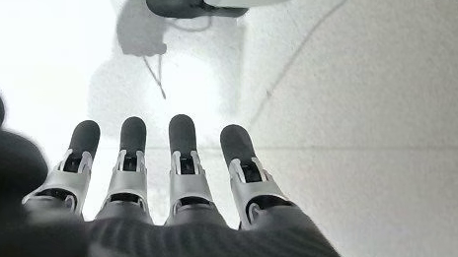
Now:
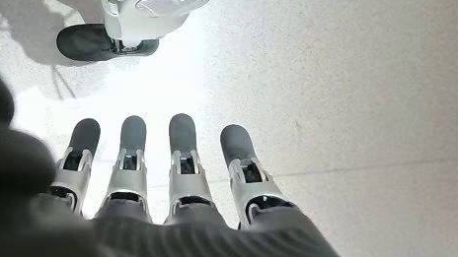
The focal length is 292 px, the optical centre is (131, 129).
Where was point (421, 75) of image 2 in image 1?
[439, 39]
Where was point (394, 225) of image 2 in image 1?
[386, 219]
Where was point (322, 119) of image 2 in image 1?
[298, 88]
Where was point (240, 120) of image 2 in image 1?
[200, 85]
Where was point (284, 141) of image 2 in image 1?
[250, 111]
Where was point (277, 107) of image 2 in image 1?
[244, 73]
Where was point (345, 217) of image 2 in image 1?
[322, 202]
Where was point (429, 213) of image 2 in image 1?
[437, 210]
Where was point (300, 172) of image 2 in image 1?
[268, 147]
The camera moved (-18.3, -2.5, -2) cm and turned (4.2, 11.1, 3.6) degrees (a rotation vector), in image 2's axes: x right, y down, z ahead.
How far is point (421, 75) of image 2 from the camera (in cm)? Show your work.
In image 1: (439, 39)
Lens distortion: too large to triangulate
Depth ≈ 54.5 cm
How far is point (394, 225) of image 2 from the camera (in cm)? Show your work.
In image 1: (386, 219)
Lens distortion: small
Corrected for the turn = (386, 219) rotated by (-4.2, -11.1, -3.6) degrees = (309, 216)
Parallax in x = 309 − 394 = -85 px
Pixels from centre = 309 − 131 = 178 px
Depth = (focal length × move right − pixels from centre × move ahead) ÷ parallax = (292 × (-18.3) − 178 × (-2)) ÷ (-85) = (-5343.6 − (-356)) ÷ (-85) = -4987.6 ÷ (-85) = 58.7 cm
